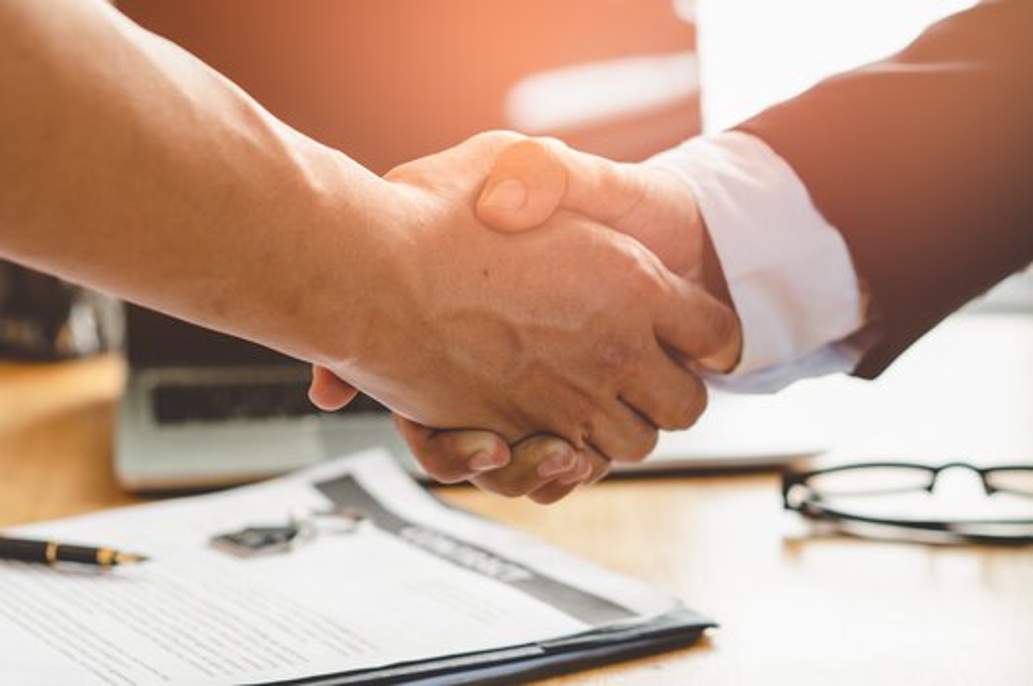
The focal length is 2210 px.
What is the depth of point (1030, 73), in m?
0.83
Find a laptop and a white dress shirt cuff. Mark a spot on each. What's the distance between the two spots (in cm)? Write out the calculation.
Laptop: pixel (279, 423), depth: about 92.7 cm
White dress shirt cuff: pixel (772, 260), depth: about 85.5 cm
Offset across the image: about 20.9 cm
Depth offset = 92.7 - 85.5 = 7.2 cm
Straight-line distance = sqrt(offset across the image^2 + depth offset^2) = sqrt(20.9^2 + 7.2^2) = 22.1 cm
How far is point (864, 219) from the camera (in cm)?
84.4
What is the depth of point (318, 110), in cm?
100.7
